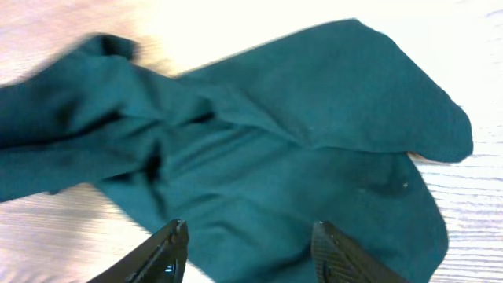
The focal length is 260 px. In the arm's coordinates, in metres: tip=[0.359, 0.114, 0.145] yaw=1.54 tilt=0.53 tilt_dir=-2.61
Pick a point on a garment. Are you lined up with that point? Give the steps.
Garment: pixel (254, 146)
Spot straight below the gripper: (297, 180)
Offset right in the picture ≈ -0.043 m
Offset up in the picture ≈ 0.031 m
Picture right, in the arm's axes = (cos(yaw), sin(yaw)) = (cos(1.54), sin(1.54)) = (0.031, 1.000)
Picture up, in the arm's axes = (-sin(yaw), cos(yaw)) = (-1.000, 0.031)
Move = offset right × picture right + offset up × picture up = -0.043 × (0.031, 1.000) + 0.031 × (-1.000, 0.031) = (-0.032, -0.042) m
New position = tip + move = (0.359, 0.114) + (-0.032, -0.042) = (0.327, 0.072) m
Distance to move = √((-0.032)² + (-0.042)²) = 0.053 m
Lined up (within 0.02 m)? 0.053 ≥ 0.02, so no
